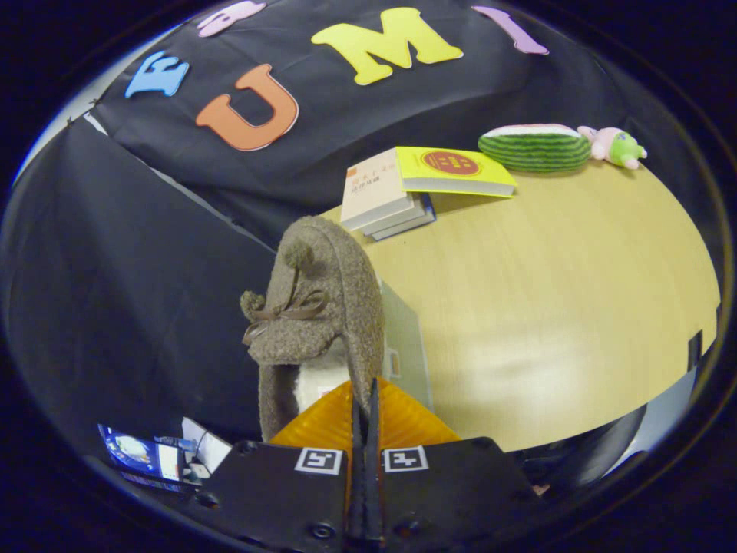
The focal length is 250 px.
From where the picture was taken, point 170,294 is about 69.5 cm away.
For the wooden table @ 554,307 versus the watermelon-shaped plush @ 535,147, the deeper object is the watermelon-shaped plush.
The range from the camera to point 434,457 is 5.9 cm.
The camera is separated from point 223,144 by 62.2 cm.
